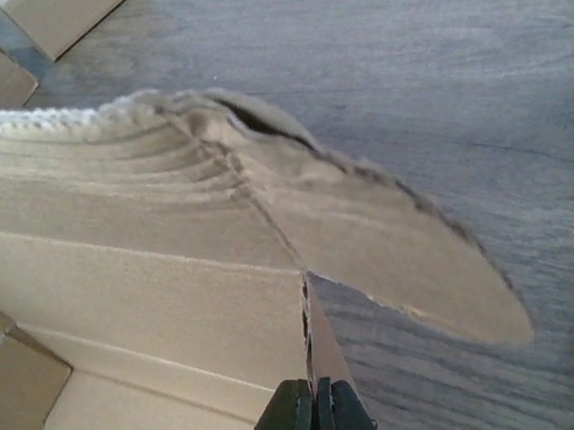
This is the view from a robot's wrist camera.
Prompt: What's the 3D distance point (468, 341) to point (545, 133)? No need to be exact.
Response: About 12 cm.

Prompt: Please determine how far apart point (359, 145) and point (294, 53) are. No need to be exact.
Response: About 11 cm apart.

Prompt: Which object, point (54, 67) or point (468, 341), has more distance to the camera?
Response: That would be point (54, 67).

Prompt: For this image, determine the depth of point (545, 133). No need to be exact.
Response: It's roughly 24 cm from the lens.

